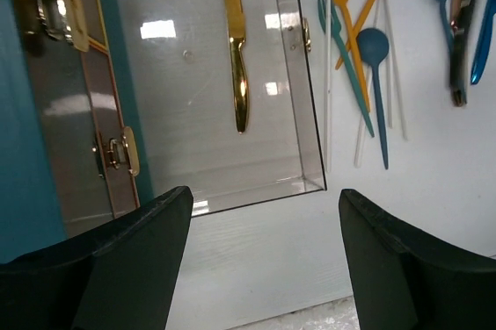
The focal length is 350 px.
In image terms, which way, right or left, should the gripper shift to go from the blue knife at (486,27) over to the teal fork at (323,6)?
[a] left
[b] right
[a]
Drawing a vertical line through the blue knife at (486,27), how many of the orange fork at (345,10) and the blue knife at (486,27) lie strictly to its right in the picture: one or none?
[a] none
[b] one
[a]
